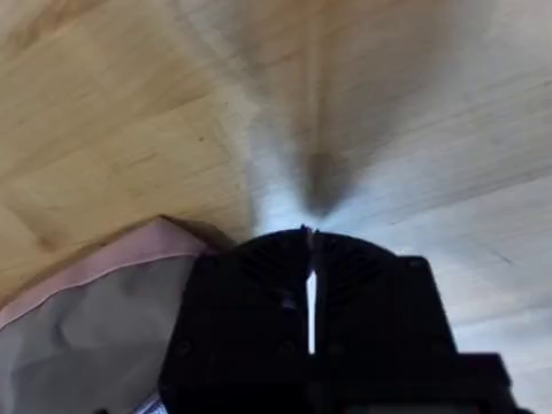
What's the range from the camera to the spot at column 243, row 171? Use a full sentence. -> Judging by eye, the spot at column 243, row 171 is 20.1 centimetres from the camera.
Please determine whether the spot at column 38, row 337 is closer to the camera than the spot at column 514, row 150. Answer yes or no. -> no
Estimate how far from the lens the spot at column 60, row 280 is. Use a full sentence. -> The distance from the camera to the spot at column 60, row 280 is 24.3 centimetres.
distance camera the spot at column 303, row 64
Use a full sentence. -> The spot at column 303, row 64 appears at a camera distance of 16.5 centimetres.
Give me the range from the camera to the spot at column 133, row 150. Use a full sentence. -> The camera sees the spot at column 133, row 150 at a depth of 20.2 centimetres.
How far is the spot at column 107, row 315 from me, looking through this camera? Use a full sentence. -> The estimated depth of the spot at column 107, row 315 from the camera is 22.3 centimetres.
